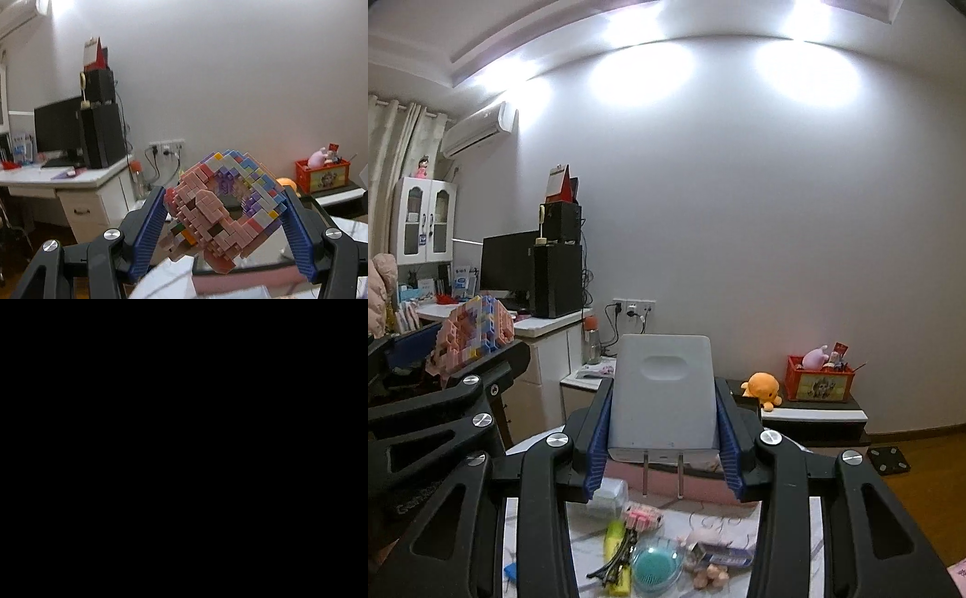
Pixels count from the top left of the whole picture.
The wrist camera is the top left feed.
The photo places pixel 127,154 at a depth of 1.49 meters.
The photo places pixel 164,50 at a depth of 1.36 meters.
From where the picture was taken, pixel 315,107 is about 1.27 meters away.
